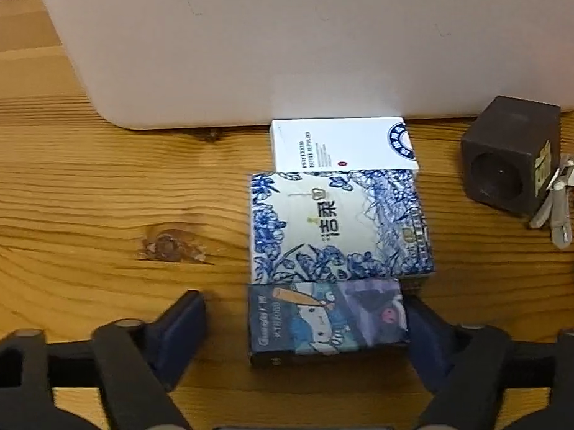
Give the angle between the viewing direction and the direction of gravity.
33°
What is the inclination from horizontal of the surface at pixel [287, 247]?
6°
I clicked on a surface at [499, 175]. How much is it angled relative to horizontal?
89°
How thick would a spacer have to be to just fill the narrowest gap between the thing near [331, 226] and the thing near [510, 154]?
1 in
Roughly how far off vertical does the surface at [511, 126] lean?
67°
